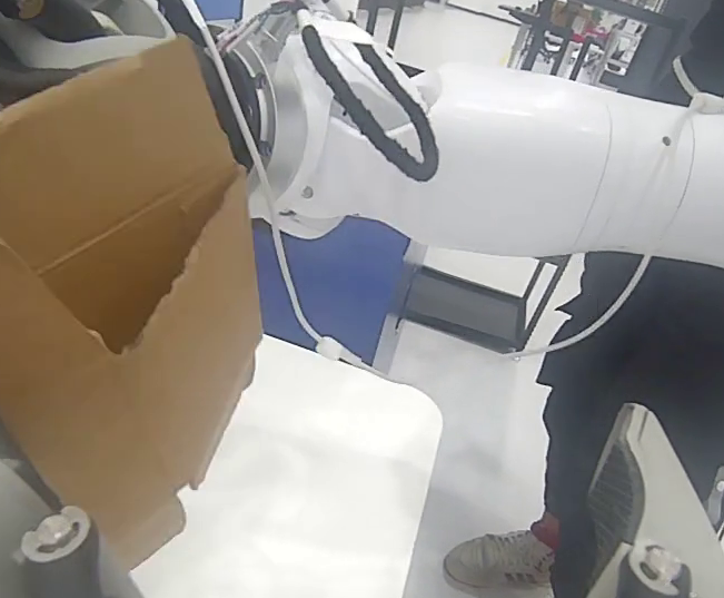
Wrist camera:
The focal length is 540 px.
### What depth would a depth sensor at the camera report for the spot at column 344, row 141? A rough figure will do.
25 centimeters

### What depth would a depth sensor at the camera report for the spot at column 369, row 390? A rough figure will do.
58 centimeters

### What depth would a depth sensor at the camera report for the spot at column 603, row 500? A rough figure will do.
11 centimeters

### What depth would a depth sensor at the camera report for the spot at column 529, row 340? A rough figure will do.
207 centimeters

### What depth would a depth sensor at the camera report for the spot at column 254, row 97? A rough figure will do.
22 centimeters

